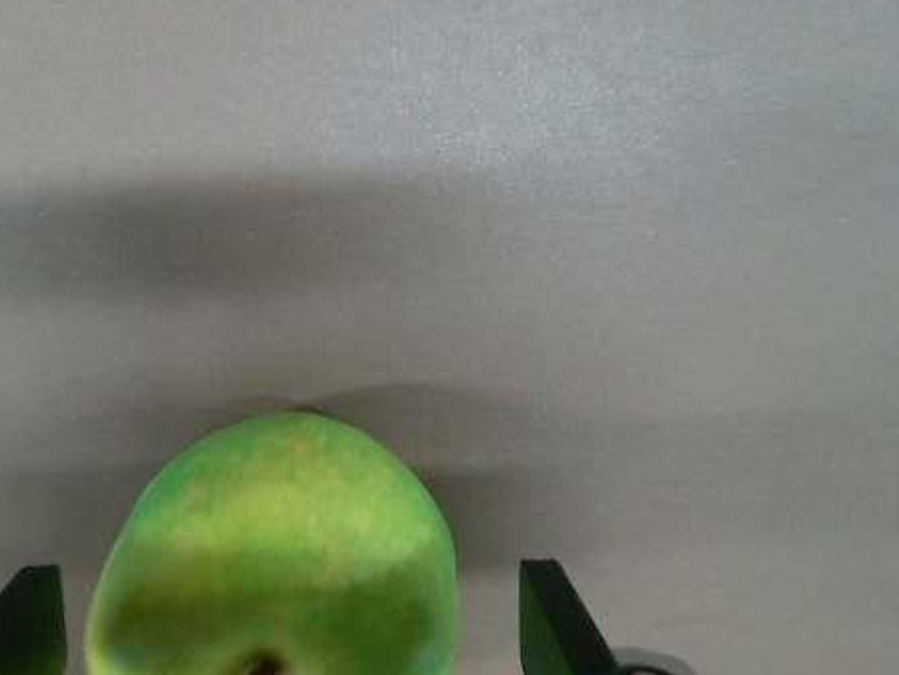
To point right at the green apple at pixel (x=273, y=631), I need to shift 2 mm left and 0 mm down.
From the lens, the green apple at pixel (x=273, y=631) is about 143 mm away.
